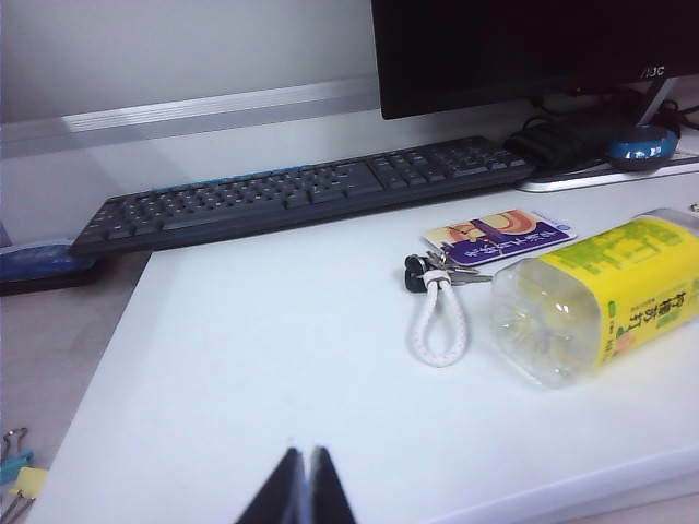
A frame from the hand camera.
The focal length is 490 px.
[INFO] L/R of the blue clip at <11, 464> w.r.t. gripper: left
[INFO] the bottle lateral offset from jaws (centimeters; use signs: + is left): -10.8
